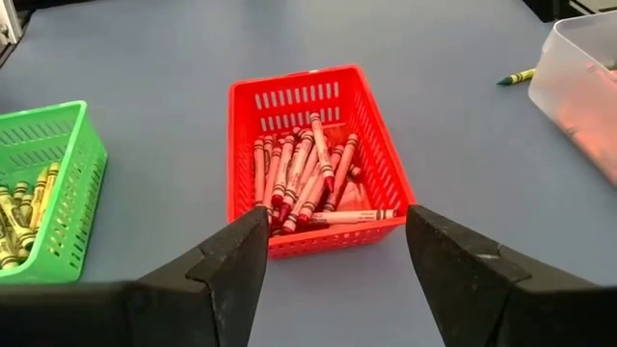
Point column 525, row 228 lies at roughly 0.230 m from the camera.
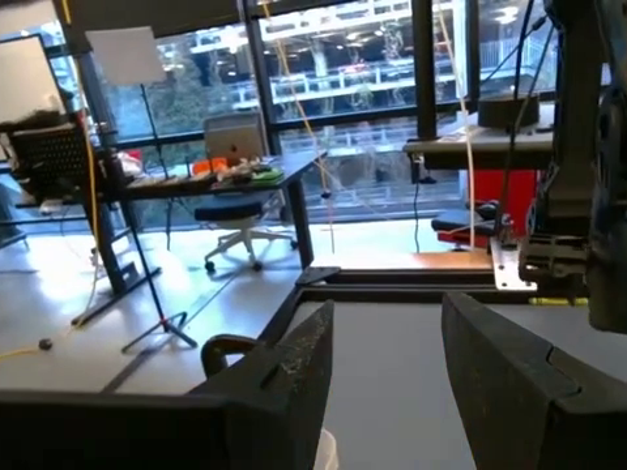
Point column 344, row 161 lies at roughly 3.370 m from the camera.
